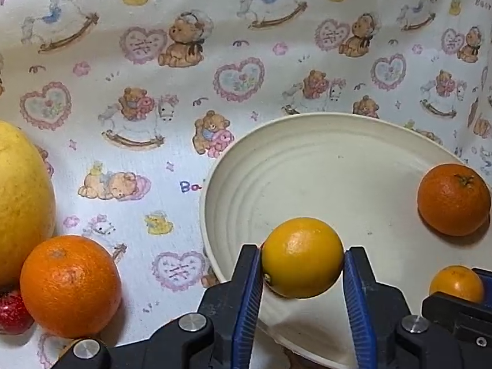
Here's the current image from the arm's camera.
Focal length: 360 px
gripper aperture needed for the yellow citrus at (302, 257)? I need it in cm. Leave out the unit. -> 2.8
